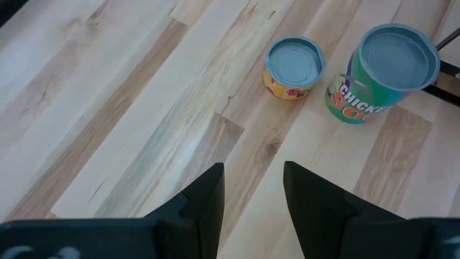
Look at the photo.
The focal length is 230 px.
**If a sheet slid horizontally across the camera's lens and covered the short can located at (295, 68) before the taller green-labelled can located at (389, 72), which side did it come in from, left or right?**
left

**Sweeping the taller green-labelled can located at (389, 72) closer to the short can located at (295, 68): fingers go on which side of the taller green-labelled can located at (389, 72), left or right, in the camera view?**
right

